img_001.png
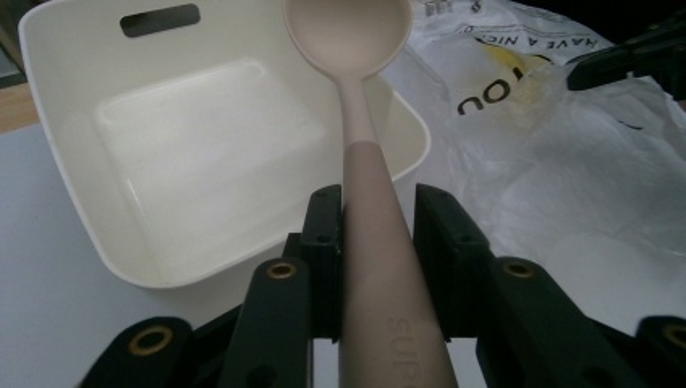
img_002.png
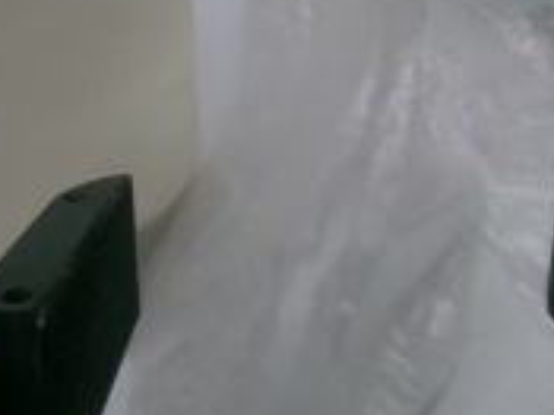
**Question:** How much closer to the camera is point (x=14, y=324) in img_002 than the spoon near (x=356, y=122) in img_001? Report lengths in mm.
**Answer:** 107 millimeters

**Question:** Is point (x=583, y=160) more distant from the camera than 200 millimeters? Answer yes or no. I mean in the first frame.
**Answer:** Yes

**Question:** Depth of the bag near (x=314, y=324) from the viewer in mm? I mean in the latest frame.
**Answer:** 162 millimeters

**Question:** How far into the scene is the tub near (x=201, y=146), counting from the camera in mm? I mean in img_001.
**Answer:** 322 millimeters

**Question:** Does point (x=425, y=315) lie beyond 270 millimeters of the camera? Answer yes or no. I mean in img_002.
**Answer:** No

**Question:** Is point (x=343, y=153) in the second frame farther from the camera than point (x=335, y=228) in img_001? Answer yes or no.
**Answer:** Yes

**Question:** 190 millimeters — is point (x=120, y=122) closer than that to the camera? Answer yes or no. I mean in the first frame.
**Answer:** No

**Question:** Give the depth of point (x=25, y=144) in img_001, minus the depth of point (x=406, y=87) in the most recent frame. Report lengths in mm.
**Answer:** 95 millimeters

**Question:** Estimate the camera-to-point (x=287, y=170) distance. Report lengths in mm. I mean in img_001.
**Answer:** 316 millimeters

